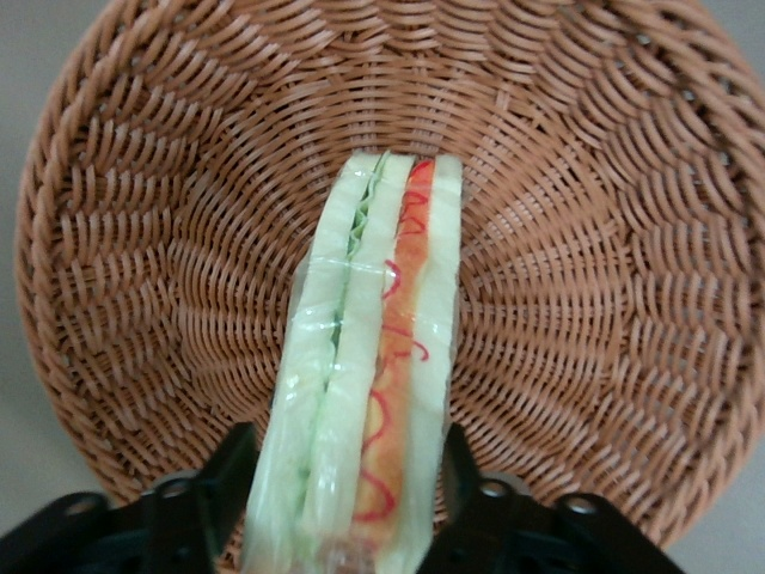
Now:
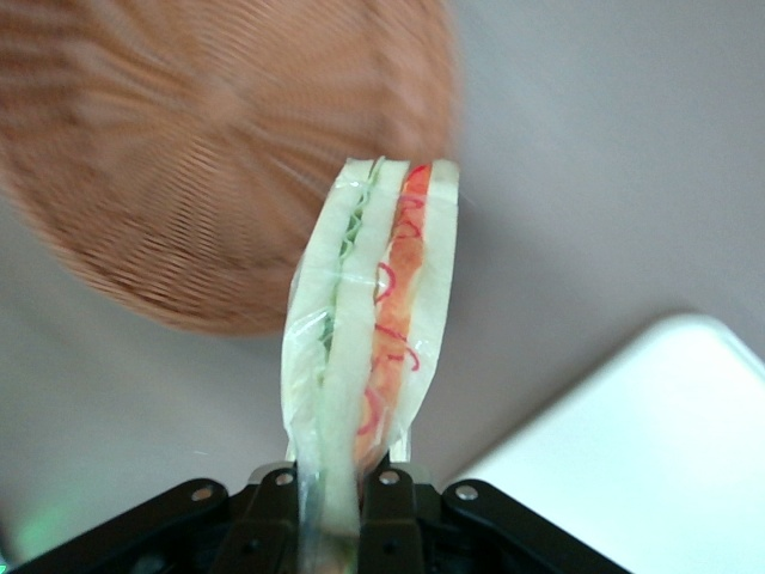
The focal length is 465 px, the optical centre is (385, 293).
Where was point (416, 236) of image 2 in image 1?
moved
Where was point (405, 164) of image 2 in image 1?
moved
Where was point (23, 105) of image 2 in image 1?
[105, 263]
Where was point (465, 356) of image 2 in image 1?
out of view
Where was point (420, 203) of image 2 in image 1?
moved
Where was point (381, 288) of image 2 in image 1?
moved
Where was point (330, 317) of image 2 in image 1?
moved
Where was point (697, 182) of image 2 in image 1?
out of view
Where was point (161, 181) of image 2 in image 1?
[268, 380]
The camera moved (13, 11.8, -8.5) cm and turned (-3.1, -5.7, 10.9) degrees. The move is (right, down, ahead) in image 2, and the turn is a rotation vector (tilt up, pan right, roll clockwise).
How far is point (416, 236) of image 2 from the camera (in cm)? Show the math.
In image 1: it moved, so can't triangulate
Depth by eye ≈ 15.5 cm
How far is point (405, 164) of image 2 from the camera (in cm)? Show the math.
In image 1: it moved, so can't triangulate
Depth by eye ≈ 17.7 cm
